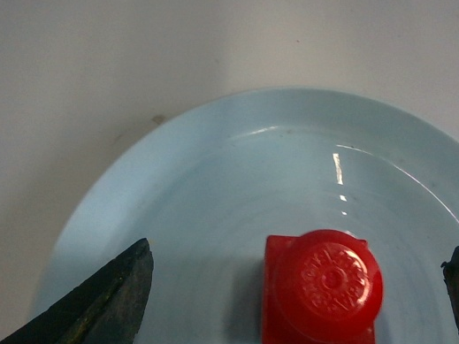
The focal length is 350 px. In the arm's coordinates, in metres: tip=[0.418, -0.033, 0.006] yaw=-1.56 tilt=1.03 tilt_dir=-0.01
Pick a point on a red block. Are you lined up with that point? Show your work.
Red block: pixel (324, 290)
Spot straight below the gripper: (300, 252)
Offset right in the picture ≈ 0.003 m
Offset up in the picture ≈ -0.013 m
Picture right, in the arm's axes = (cos(yaw), sin(yaw)) = (cos(-1.56), sin(-1.56)) = (0.011, -1.000)
Picture up, in the arm's axes = (-sin(yaw), cos(yaw)) = (1.000, 0.011)
Move = offset right × picture right + offset up × picture up = 0.003 × (0.011, -1.000) + (-0.013) × (1.000, 0.011) = (-0.013, -0.003) m
New position = tip + move = (0.418, -0.033) + (-0.013, -0.003) = (0.405, -0.036) m
Distance to move = √((-0.013)² + (-0.003)²) = 0.013 m
Lined up (within 0.02 m)? 0.013 < 0.02, so yes
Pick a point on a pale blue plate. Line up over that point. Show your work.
Pale blue plate: pixel (201, 184)
Spot straight below the gripper: (300, 252)
Offset right in the picture ≈ -0.038 m
Offset up in the picture ≈ 0.038 m
Picture right, in the arm's axes = (cos(yaw), sin(yaw)) = (cos(-1.56), sin(-1.56)) = (0.011, -1.000)
Picture up, in the arm's axes = (-sin(yaw), cos(yaw)) = (1.000, 0.011)
Move = offset right × picture right + offset up × picture up = -0.038 × (0.011, -1.000) + 0.038 × (1.000, 0.011) = (0.038, 0.038) m
New position = tip + move = (0.418, -0.033) + (0.038, 0.038) = (0.456, 0.005) m
Distance to move = √(0.038² + 0.038²) = 0.054 m
Lined up before moving (within 0.02 m)? 0.054 ≥ 0.02, so no
